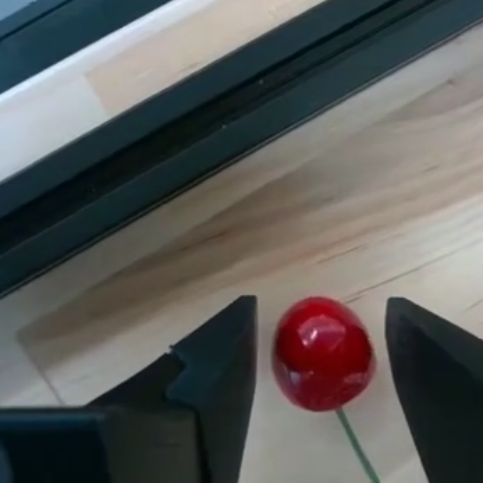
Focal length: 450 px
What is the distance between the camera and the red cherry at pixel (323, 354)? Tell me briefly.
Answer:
Approximately 4.1 in.
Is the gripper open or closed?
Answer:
The gripper is open.
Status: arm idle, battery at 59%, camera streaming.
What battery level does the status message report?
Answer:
The battery is at 59%.
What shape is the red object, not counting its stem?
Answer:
It is round, like a ball.
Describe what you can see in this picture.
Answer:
A shiny red cherry with a green stem, possibly artificial, sits between two dark gripper fingers over a light wooden surface, with a dark track running across the upper part of the view.
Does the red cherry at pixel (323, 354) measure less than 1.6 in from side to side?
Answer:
yes
